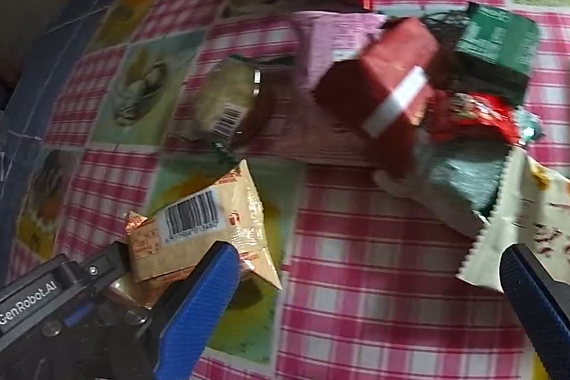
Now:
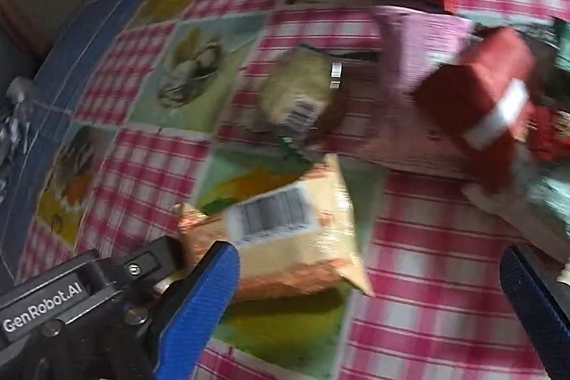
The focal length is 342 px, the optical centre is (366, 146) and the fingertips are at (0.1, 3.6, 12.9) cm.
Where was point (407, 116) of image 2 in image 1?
[313, 113]
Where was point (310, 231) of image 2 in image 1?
[220, 229]
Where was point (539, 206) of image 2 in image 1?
[443, 186]
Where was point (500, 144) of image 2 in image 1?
[395, 130]
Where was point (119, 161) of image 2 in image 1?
[84, 179]
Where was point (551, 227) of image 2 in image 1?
[458, 207]
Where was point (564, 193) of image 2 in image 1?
[468, 172]
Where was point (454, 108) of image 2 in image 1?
[350, 101]
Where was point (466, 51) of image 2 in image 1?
[369, 45]
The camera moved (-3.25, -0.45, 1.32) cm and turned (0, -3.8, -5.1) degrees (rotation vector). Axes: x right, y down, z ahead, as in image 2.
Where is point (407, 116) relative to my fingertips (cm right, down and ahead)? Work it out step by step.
Same point in image 1: (313, 113)
Lens distortion: small
Without the rotation = (313, 113) rotated by (0, 3.8, 5.1) degrees = (339, 110)
Parallax in x = 339 − 407 = -68 px
Pixels from centre = 339 − 366 = -27 px
Depth = (focal length × move right − pixels from centre × move ahead) / parallax = (342 × (-3.25) − (-27) × 1.32) / (-68) = (-1111.5 − (-35.64)) / (-68) = -1075.86 / (-68) = 15.8 cm
Right of the camera = (x − centre x) × depth / focal length = (407 − 366) × 15.8 / 342 = 1.9 cm
Down from the camera = (y − centre y) × depth / focal length = (116 − 146) × 15.8 / 342 = -1.4 cm
From the fingertips = (right, down, depth) − fingertips = (1.9, -1.4, 15.8) − (0.1, 3.6, 12.9) = (1.8, -5.0, 2.9) cm
If I closed now, would that point be between the fingertips? no
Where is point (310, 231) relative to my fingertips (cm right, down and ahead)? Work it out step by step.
Same point in image 1: (220, 229)
Lens distortion: too large to triangulate
Estimated depth ≈ 13.6 cm
Right of the camera = (x − centre x) × depth / focal length = (310 − 366) × 13.6 / 342 = -2.2 cm
Down from the camera = (y − centre y) × depth / focal length = (231 − 146) × 13.6 / 342 = 3.4 cm
From the fingertips = (right, down, depth) − fingertips = (-2.2, 3.4, 13.6) − (0.1, 3.6, 12.9) = (-2.3, -0.2, 0.7) cm
If I closed now, would that point be between the fingertips? maybe
